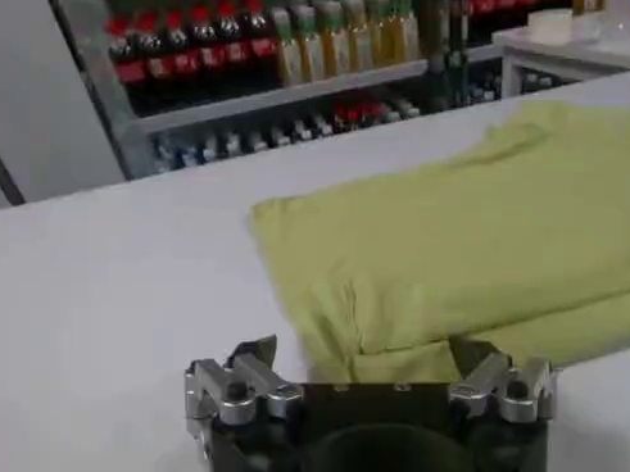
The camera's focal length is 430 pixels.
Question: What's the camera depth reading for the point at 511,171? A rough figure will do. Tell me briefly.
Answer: Close to 16 inches.

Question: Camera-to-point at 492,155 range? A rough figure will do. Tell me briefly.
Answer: Roughly 18 inches.

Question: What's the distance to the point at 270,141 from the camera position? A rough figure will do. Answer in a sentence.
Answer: It's roughly 55 inches from the lens.

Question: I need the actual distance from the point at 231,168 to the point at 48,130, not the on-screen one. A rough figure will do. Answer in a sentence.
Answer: It comes to 60 inches.

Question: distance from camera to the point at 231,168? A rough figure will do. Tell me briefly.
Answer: 22 inches or so.

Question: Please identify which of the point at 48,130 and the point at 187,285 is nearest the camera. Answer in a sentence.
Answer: The point at 187,285 is the nearer one.

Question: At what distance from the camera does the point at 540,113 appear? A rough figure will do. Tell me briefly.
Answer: 21 inches or so.

